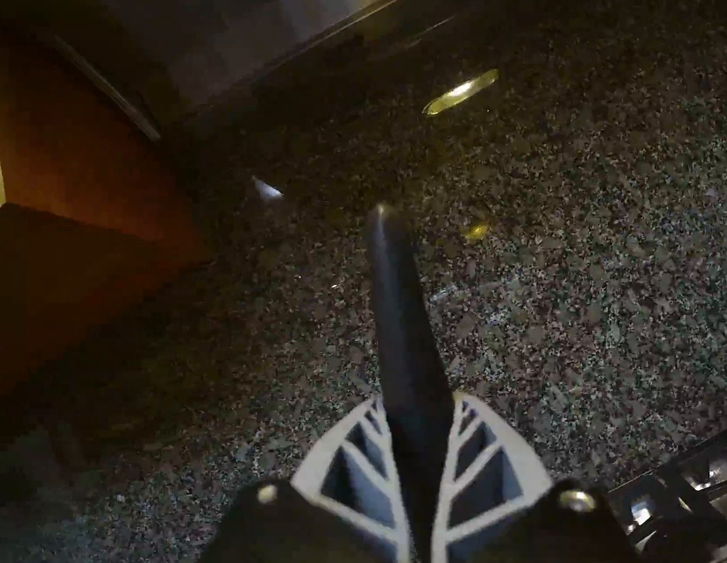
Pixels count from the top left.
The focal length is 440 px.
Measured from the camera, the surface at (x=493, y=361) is 46.3 cm away.
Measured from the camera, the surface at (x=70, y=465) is 59.0 cm away.
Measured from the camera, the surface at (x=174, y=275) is 55.3 cm away.
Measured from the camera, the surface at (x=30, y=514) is 60.9 cm away.
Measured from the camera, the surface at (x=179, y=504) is 54.1 cm away.
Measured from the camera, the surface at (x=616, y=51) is 45.5 cm away.
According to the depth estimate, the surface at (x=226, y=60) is 50.4 cm from the camera.
